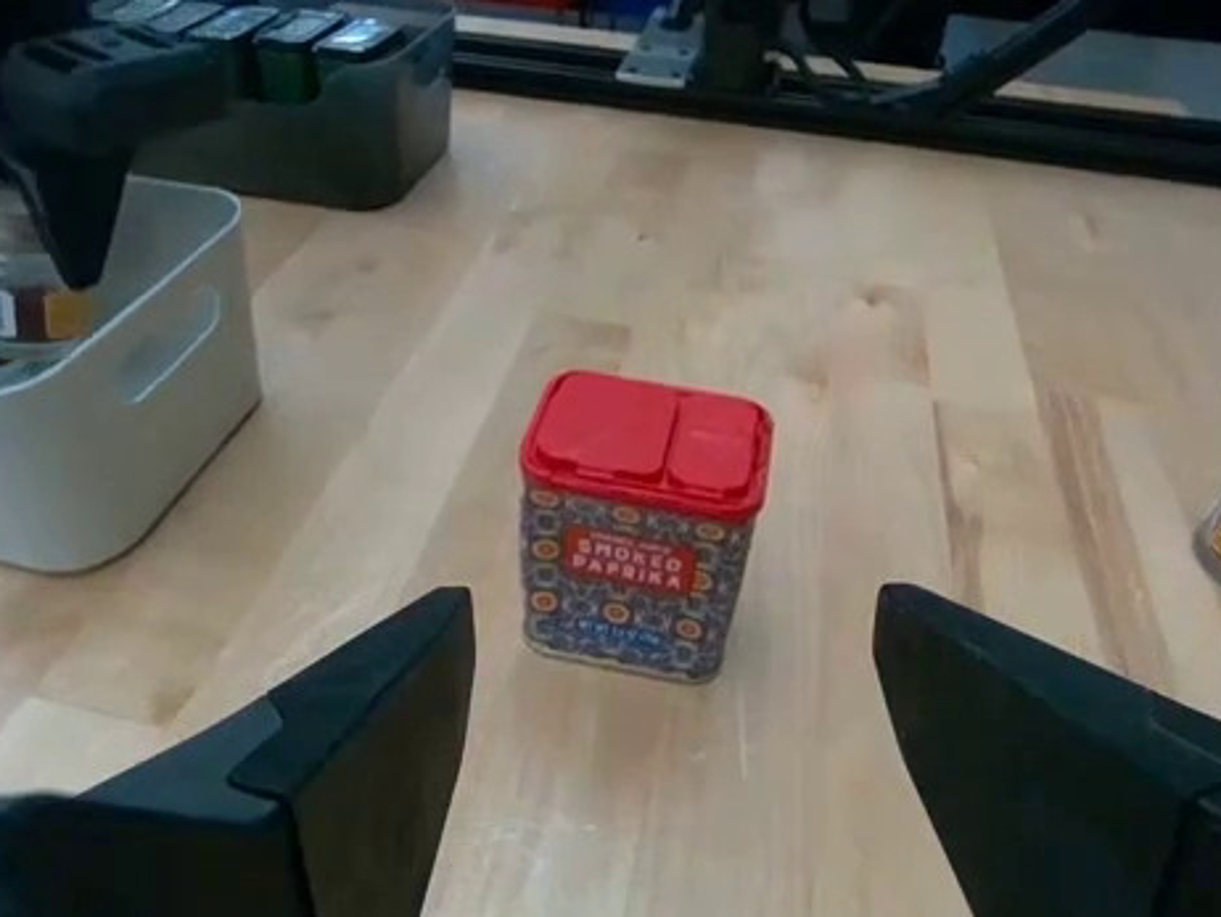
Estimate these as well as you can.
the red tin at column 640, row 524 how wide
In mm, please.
Approximately 61 millimetres.
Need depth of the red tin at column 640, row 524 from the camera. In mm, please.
Approximately 228 millimetres.
